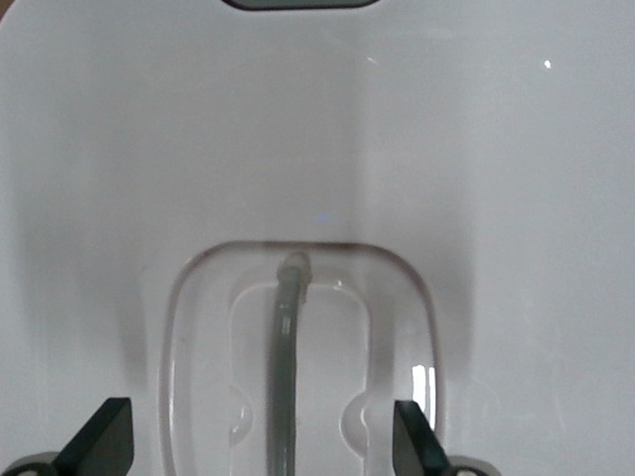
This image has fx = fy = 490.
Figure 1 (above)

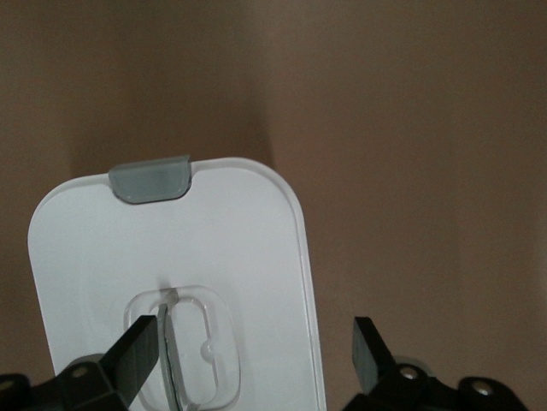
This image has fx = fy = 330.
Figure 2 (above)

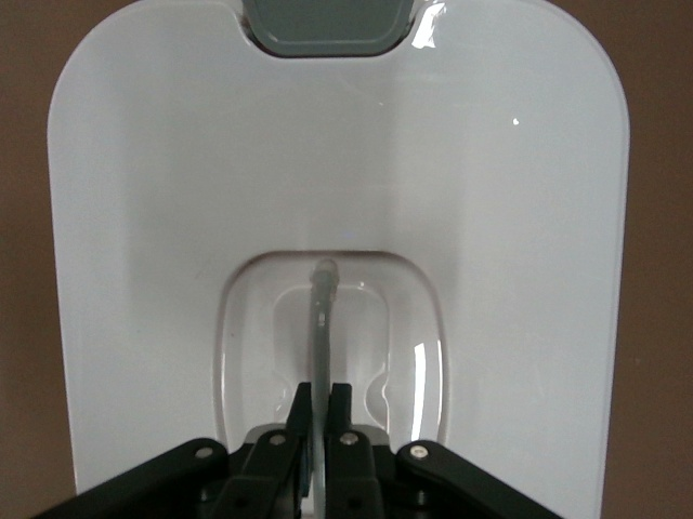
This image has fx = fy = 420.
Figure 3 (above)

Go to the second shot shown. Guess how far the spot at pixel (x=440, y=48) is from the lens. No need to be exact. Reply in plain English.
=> Around 40 cm.
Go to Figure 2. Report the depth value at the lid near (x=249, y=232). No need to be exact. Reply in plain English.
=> Approximately 27 cm.
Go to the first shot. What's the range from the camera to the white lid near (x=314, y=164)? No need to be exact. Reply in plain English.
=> Approximately 16 cm.
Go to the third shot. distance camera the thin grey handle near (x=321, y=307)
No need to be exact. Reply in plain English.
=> It's roughly 16 cm from the lens.
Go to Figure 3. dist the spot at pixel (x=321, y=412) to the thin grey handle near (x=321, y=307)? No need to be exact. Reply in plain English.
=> About 4 cm apart.
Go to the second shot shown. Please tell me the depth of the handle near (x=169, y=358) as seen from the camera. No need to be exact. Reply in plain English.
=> Its depth is about 28 cm.
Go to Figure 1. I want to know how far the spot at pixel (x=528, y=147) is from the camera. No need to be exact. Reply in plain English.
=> Somewhere near 15 cm.
